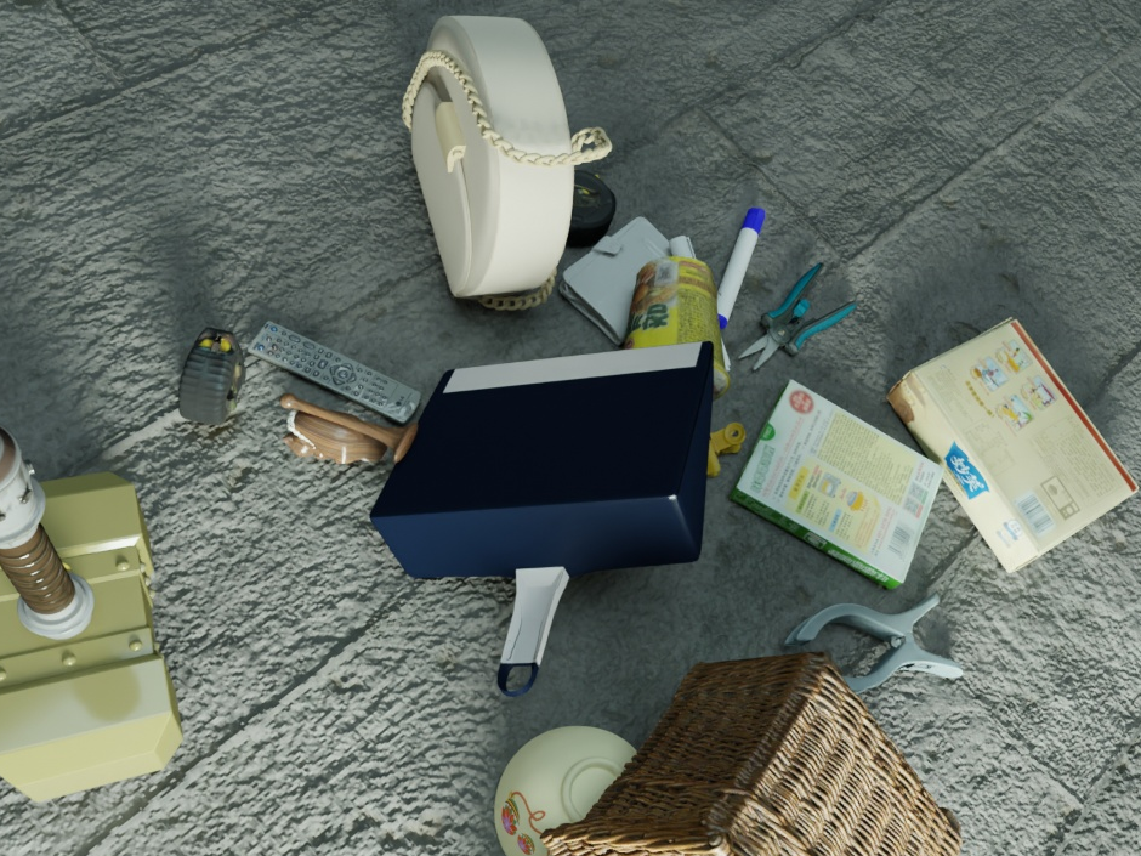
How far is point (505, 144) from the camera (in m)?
0.861
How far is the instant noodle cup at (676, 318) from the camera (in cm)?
95.9
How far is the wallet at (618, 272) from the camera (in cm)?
101.5
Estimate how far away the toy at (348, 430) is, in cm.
84.8
